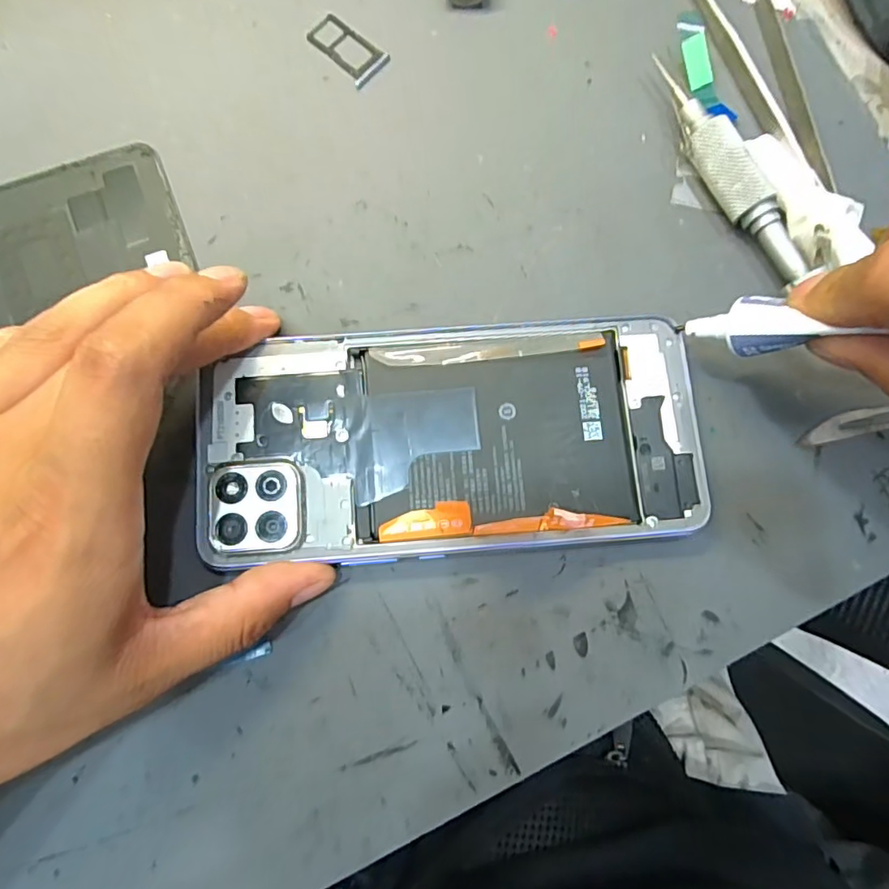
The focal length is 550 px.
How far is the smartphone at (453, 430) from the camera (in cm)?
17.4
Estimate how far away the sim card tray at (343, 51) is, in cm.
20.9
